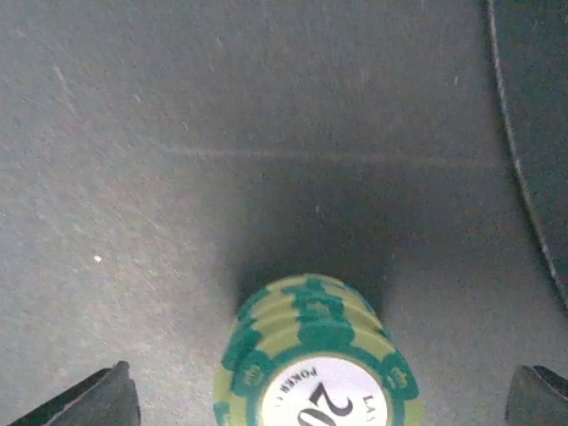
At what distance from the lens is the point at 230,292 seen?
5.16 inches

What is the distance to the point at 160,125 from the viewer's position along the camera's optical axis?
0.125 m

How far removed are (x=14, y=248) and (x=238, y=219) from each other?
0.206ft

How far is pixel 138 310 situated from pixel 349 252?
6.1cm

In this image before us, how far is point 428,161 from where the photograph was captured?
121mm

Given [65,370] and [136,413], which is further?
[65,370]

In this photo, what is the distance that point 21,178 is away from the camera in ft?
0.428

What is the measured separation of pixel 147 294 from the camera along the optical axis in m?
0.133

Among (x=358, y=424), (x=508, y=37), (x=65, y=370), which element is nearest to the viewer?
(x=358, y=424)

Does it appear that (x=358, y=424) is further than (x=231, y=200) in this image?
No

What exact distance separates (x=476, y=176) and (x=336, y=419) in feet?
0.229

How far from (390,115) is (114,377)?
0.086m

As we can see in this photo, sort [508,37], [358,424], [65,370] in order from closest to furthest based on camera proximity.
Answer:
[358,424], [508,37], [65,370]

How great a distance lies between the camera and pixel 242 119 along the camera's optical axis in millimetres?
123

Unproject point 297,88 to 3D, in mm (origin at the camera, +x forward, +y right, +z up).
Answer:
(121, 4, 31)

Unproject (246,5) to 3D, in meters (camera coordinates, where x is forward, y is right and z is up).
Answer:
(0.119, -0.009, 0.051)

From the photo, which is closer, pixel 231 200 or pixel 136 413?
pixel 136 413

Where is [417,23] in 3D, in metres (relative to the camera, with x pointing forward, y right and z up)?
(0.116, 0.033, 0.046)

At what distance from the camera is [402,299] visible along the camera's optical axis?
5.02 inches

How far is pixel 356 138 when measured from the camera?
12.2 centimetres

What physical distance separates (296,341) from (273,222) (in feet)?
0.136

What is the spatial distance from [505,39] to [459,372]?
3.48 inches

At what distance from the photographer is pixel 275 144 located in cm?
12.4
